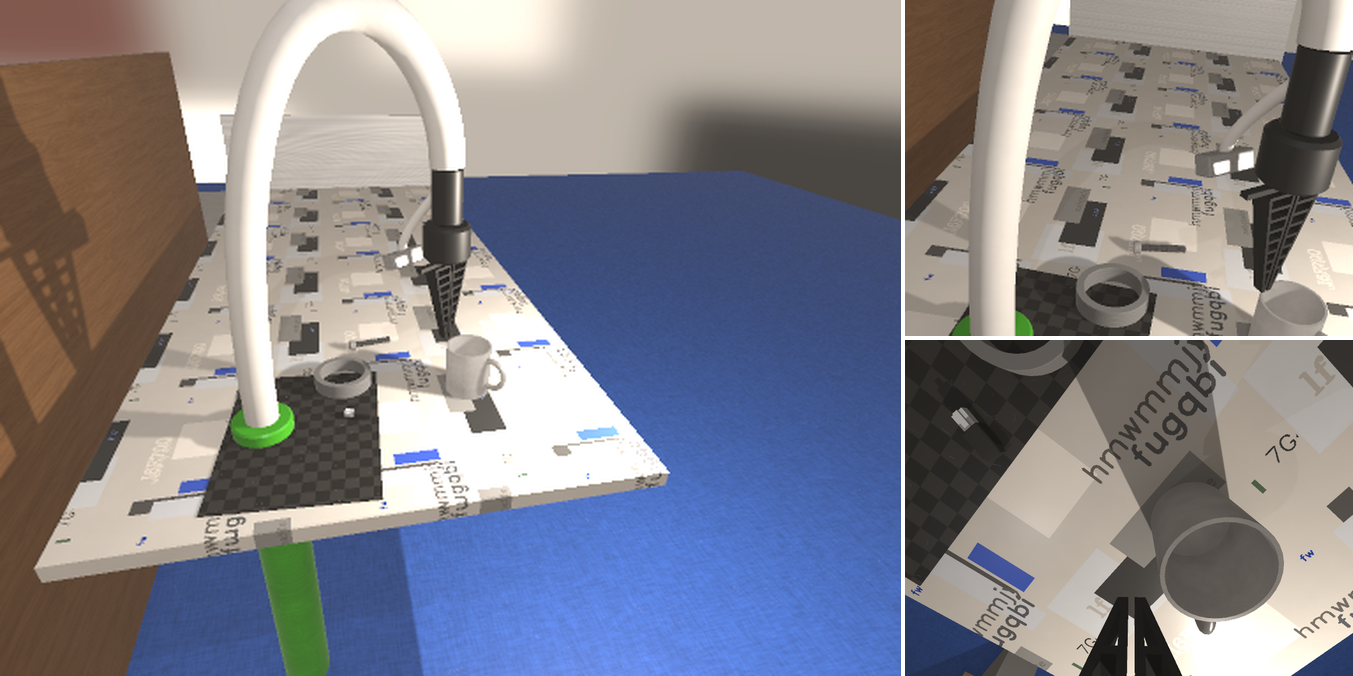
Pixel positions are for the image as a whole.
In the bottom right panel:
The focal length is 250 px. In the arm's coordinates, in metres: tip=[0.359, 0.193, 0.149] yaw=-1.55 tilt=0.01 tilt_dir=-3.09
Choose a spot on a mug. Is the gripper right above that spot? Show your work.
Mug: pixel (1212, 555)
Going straight down, the gripper lands at: (1132, 514)
Gap right in the picture ≈ 0.074 m
Gap up in the picture ≈ -0.035 m
Picture right, in the arm's axes = (cos(yaw), sin(yaw)) = (cos(-1.55), sin(-1.55)) = (0.021, -1.000)
Picture up, in the arm's axes = (-sin(yaw), cos(yaw)) = (1.000, 0.021)
Move = gap right × picture right + gap up × picture up = 0.074 × (0.021, -1.000) + (-0.035) × (1.000, 0.021) = (-0.033, -0.075) m
Target = tip + move = (0.359, 0.193) + (-0.033, -0.075) = (0.326, 0.118) m
Length of the move = √((-0.033)² + (-0.075)²) = 0.082 m
Lined up (within 0.02 m)? 0.082 ≥ 0.02, so no
